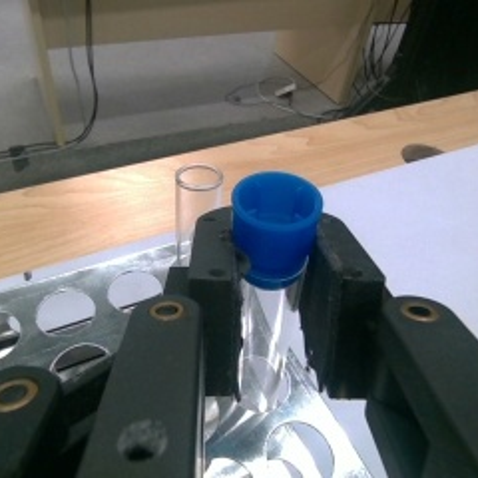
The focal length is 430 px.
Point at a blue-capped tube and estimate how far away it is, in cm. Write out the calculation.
Position in the image: (277, 204)
Endpoints: (277, 172), (277, 403)
Size in the image = 403 - 172 = 231 px
Real size ≈ 5.8 cm
Distance = focal length · real size / size in the image = 430 · 5.8 / 231 = 10.8 cm
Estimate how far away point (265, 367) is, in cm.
11.0
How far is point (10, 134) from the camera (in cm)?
153.2
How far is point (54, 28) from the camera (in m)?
1.25
